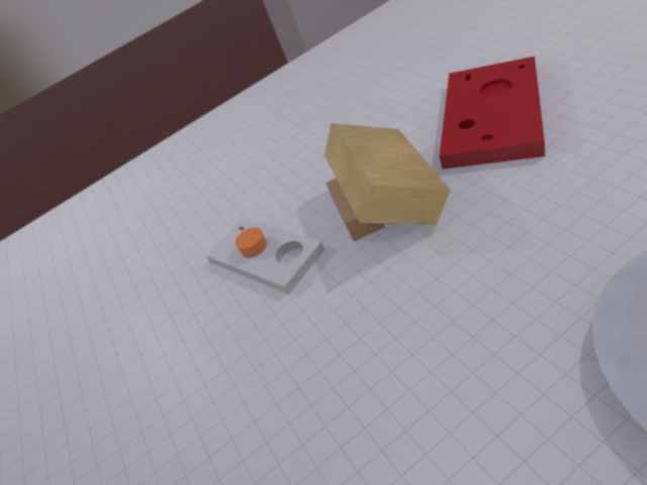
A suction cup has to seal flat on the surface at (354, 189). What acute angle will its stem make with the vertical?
Approximately 58 deg.
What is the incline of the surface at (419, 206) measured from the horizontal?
Approximately 90 deg.
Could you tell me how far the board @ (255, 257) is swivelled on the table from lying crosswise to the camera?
Approximately 37 deg.
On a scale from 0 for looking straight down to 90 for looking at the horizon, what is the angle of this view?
Approximately 49 deg.
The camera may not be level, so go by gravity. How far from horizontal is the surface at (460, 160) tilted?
Approximately 90 deg.
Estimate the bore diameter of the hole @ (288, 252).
Approximately 0.030 m.
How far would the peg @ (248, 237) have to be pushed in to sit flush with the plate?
Approximately 0.014 m.
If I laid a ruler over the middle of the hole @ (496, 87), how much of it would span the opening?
Approximately 0.034 m.
